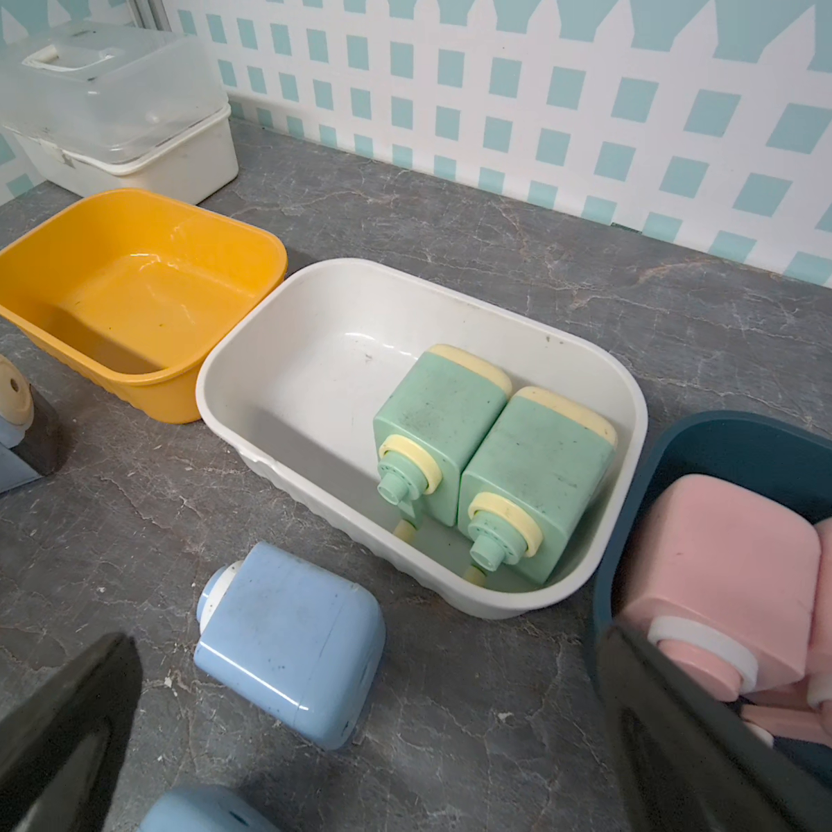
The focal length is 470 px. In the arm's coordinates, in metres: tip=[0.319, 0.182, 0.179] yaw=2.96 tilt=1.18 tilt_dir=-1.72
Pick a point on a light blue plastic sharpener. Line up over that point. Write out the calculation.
Light blue plastic sharpener: at (292, 625)
Spot straight below the gripper: (393, 763)
Gap right in the picture: about -0.037 m
Gap up in the picture: about 0.036 m
Picture right, in the arm's axes = (cos(yaw), sin(yaw)) = (cos(2.96), sin(2.96)) = (-0.984, 0.181)
Picture up, in the arm's axes = (-sin(yaw), cos(yaw)) = (-0.181, -0.984)
Move = gap right * picture right + gap up * picture up = -0.037 * (-0.984, 0.181) + 0.036 * (-0.181, -0.984) = (0.030, -0.042) m
Target = tip + move = (0.319, 0.182) + (0.030, -0.042) = (0.349, 0.140) m
Length of the move = sqrt(0.030^2 + (-0.042)^2) = 0.052 m
Lined up already (within 0.02 m)? 0.052 >= 0.02, so no
